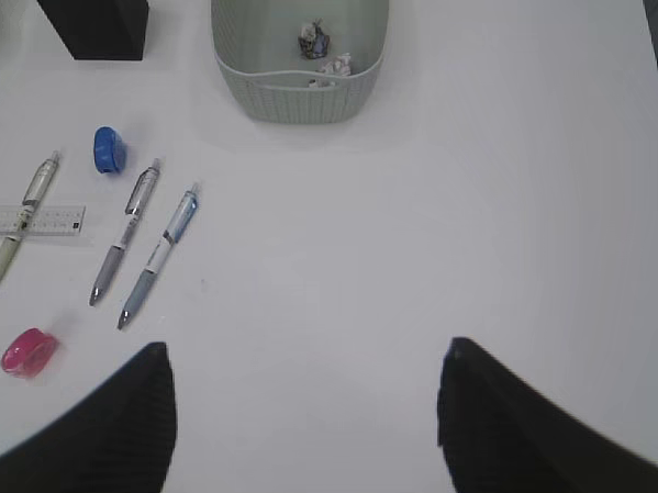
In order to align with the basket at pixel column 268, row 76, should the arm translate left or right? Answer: left
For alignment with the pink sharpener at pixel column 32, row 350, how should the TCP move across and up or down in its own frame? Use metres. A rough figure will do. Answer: 0.22 m left / 0.19 m down
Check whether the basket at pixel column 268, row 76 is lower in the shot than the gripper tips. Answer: no
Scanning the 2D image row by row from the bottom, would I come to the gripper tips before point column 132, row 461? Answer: no
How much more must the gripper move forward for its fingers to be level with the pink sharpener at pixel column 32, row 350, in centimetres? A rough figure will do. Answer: approximately 27 cm
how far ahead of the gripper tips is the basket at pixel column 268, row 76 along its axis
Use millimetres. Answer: approximately 365 mm
